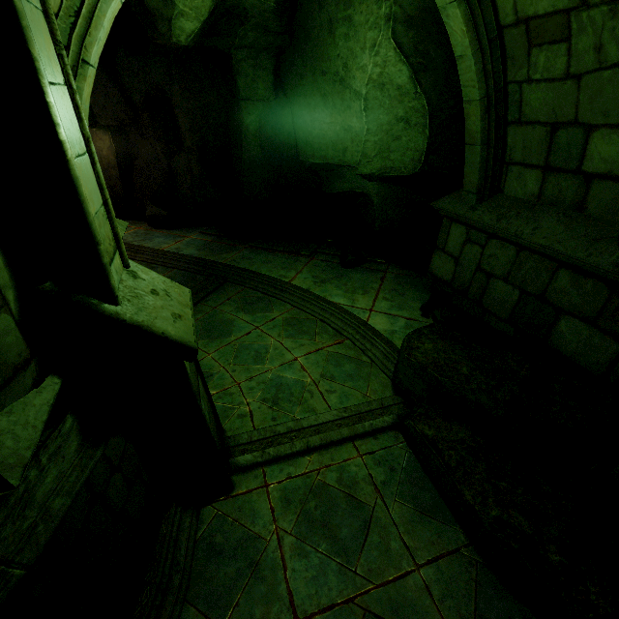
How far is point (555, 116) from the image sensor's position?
13.6 feet

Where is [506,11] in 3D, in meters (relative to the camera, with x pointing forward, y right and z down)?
(3.85, 2.45, -3.71)

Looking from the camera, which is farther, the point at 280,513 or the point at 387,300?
the point at 387,300

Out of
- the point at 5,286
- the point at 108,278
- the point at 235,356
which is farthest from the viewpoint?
the point at 235,356

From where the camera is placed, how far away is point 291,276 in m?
7.61

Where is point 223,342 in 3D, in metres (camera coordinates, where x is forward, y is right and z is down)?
(5.75, -1.59, 0.62)

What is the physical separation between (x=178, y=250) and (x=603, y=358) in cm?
920

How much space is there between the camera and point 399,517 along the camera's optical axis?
332 centimetres

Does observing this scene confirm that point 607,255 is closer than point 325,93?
Yes

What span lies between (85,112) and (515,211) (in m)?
6.05

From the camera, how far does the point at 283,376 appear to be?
5055 mm

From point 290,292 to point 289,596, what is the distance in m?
5.20

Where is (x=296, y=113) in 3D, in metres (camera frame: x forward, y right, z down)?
(7.58, -0.32, -4.80)

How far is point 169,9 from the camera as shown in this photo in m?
4.65

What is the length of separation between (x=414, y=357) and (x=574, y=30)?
4.20 m

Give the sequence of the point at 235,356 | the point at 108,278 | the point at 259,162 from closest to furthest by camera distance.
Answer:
the point at 108,278
the point at 235,356
the point at 259,162

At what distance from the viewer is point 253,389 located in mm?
4801

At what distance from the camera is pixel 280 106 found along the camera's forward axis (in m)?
8.29

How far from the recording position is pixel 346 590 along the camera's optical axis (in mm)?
2799

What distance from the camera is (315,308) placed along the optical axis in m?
6.65

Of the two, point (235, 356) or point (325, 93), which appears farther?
point (325, 93)

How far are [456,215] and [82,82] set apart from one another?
582cm

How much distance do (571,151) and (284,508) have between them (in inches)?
228
